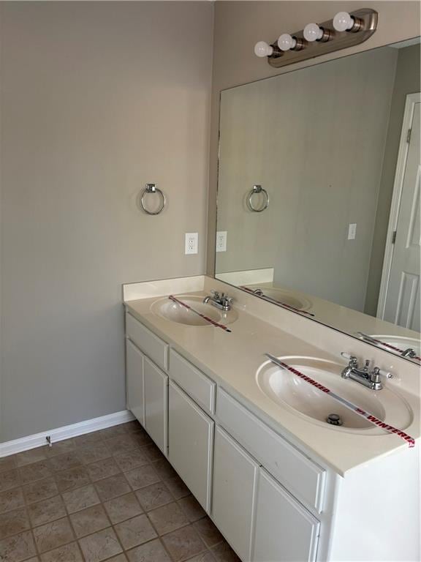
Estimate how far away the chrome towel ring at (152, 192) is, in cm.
228.5
